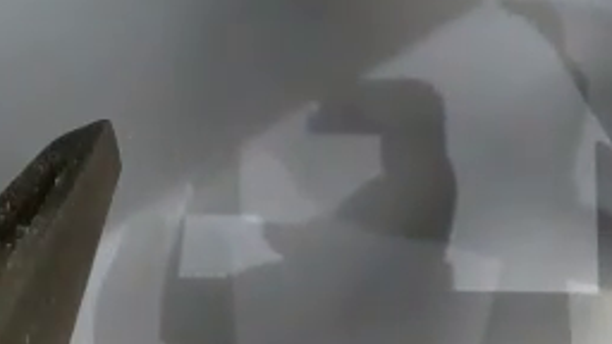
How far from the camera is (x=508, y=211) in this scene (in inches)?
6.91

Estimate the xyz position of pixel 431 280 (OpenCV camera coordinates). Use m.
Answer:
(0.029, 0.025, 0.174)

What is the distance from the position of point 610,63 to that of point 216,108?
0.318 feet

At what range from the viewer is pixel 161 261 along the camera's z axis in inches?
7.43

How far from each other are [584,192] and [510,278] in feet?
0.09

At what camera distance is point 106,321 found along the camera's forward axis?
0.614 feet

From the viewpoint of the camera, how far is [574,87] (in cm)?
18.1

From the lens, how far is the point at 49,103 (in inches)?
8.19

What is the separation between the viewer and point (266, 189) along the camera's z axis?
0.619ft

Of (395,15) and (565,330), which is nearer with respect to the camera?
(565,330)

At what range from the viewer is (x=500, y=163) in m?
0.18

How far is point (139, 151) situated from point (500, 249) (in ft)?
0.30

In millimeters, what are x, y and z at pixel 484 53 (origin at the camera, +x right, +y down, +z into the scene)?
(44, -29, 188)

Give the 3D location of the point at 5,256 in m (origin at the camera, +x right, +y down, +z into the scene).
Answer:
(-0.037, 0.011, 0.098)

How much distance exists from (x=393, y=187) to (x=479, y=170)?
0.067ft

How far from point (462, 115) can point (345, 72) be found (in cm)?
3.1

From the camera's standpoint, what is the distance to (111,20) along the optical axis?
0.21 m

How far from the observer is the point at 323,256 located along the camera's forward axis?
181 millimetres

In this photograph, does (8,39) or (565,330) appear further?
(8,39)

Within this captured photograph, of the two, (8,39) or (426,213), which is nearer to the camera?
(426,213)

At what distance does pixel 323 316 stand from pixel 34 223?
0.09m
